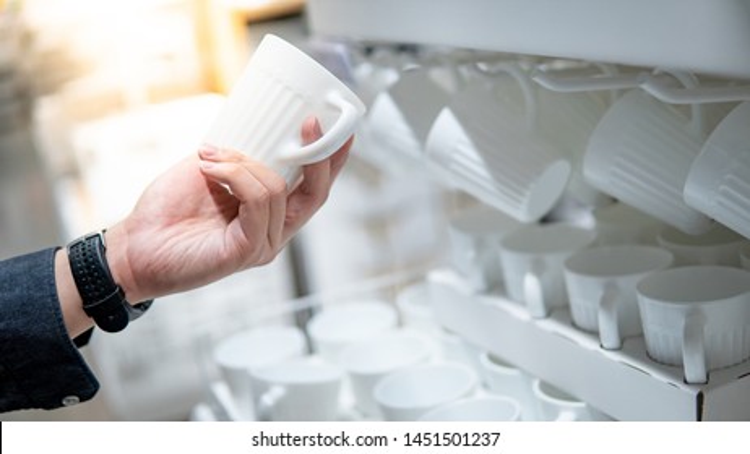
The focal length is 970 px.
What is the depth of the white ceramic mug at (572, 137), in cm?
85.6
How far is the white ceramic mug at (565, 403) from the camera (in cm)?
86.8
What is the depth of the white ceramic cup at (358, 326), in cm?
121.9
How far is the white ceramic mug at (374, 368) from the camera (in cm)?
110.0
